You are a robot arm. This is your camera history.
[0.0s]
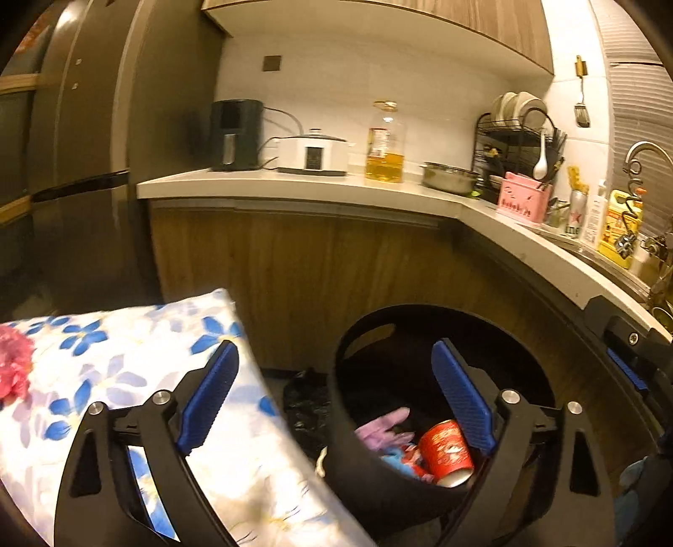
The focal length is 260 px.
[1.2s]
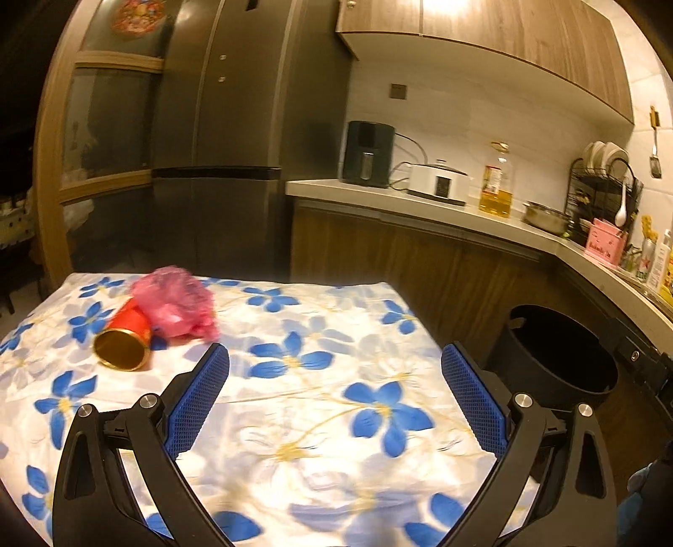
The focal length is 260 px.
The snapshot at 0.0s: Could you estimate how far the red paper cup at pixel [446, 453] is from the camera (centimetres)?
25 centimetres

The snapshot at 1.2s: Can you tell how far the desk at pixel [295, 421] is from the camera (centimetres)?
21 centimetres

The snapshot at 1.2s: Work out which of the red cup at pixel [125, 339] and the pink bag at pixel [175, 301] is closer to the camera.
the red cup

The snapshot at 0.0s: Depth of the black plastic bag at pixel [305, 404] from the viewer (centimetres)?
76 centimetres

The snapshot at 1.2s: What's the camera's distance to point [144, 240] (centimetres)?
111 centimetres

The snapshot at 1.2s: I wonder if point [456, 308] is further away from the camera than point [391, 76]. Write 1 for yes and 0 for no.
0

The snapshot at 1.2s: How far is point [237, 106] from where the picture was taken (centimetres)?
70 centimetres

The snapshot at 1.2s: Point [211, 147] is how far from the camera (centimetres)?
78 centimetres

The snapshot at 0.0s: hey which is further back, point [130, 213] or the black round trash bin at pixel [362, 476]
point [130, 213]

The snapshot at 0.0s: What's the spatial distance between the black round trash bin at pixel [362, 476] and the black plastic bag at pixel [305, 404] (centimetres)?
67 centimetres

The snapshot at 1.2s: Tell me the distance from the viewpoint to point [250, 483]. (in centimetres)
15 centimetres

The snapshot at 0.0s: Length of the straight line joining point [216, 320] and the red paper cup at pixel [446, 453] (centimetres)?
37 centimetres

